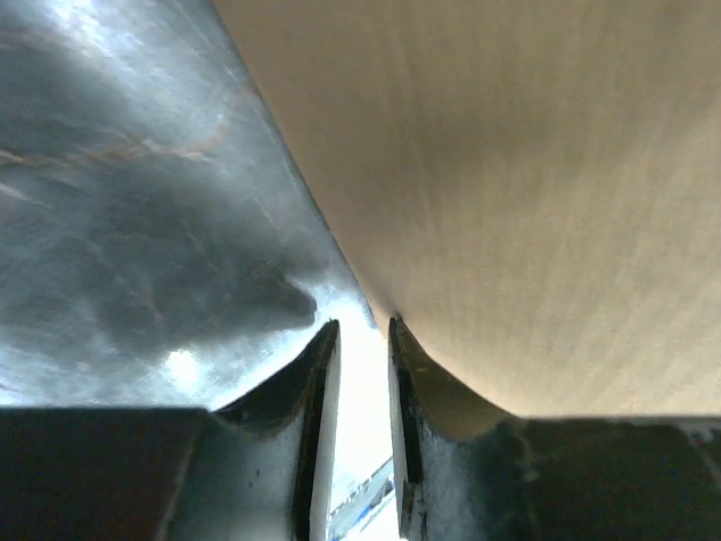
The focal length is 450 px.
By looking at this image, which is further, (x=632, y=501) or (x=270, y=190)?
(x=270, y=190)

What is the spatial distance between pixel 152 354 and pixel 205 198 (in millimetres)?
40

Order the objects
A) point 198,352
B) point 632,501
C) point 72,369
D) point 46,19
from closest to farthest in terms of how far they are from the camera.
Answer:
point 632,501 → point 46,19 → point 72,369 → point 198,352

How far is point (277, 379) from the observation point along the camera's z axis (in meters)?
0.094

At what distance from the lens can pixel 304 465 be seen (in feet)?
0.235

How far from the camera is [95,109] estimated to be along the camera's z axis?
2.69 inches

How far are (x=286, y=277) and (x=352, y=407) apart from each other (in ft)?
0.383

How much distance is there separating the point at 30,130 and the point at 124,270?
31mm

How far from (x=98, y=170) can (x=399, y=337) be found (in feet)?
0.266

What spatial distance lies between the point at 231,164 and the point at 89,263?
3.2cm

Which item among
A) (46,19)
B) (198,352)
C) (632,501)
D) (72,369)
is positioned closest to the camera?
(632,501)

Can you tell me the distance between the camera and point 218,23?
7.4cm

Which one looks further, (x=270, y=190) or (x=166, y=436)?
(x=270, y=190)

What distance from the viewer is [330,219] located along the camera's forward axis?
0.120m

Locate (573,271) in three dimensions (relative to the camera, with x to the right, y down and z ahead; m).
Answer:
(0.039, 0.000, 0.081)

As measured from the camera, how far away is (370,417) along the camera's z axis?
25.0 centimetres

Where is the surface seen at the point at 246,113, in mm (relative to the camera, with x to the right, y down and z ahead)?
(-22, -31, 87)

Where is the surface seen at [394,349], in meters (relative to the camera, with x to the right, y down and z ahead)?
(0.009, 0.021, 0.119)

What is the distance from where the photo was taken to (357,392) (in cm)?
21.4

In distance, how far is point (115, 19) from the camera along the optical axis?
64 millimetres

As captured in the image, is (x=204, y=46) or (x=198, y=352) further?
(x=198, y=352)

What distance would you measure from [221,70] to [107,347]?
0.200 ft

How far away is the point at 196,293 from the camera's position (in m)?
0.104
